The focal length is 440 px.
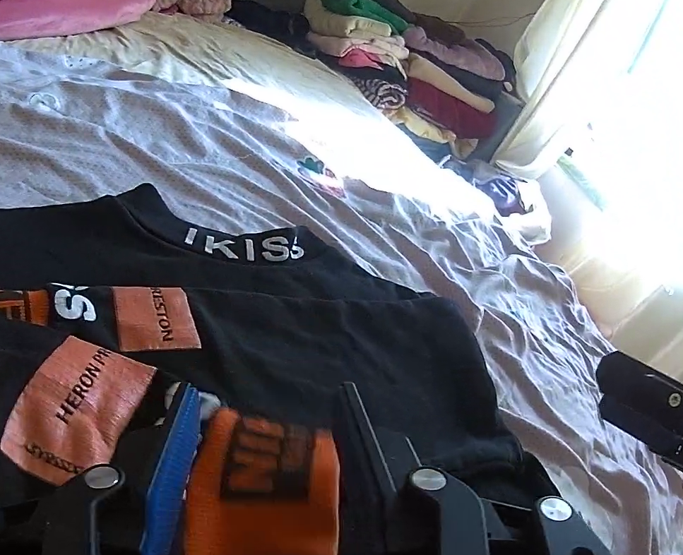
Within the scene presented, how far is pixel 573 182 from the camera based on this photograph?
1.790m

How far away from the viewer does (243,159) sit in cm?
42.1

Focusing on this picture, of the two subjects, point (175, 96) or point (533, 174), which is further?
point (533, 174)

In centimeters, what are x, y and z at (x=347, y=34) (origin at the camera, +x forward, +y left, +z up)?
(157.2, -6.2, 98.0)

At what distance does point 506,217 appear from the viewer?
1.641 m

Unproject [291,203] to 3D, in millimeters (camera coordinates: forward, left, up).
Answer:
(402, 46, 69)

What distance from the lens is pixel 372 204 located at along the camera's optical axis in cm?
49.6

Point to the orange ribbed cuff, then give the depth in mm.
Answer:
(265, 520), 85 mm

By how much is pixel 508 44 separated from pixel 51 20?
2205 mm

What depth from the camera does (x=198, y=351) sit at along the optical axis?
20.4 cm

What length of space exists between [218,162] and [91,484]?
14.52 inches

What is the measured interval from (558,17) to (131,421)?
2.363 meters

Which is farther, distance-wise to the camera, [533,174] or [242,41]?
[533,174]

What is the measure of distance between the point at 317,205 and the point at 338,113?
566 millimetres

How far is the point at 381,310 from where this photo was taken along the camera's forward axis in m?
0.314

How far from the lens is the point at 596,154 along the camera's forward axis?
1.720 m

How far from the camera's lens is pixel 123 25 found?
2.666ft

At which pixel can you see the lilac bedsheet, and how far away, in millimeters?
(124, 125), 350 millimeters

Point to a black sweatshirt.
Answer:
(301, 337)

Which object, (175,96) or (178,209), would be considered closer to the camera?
(178,209)

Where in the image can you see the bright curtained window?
(654,54)
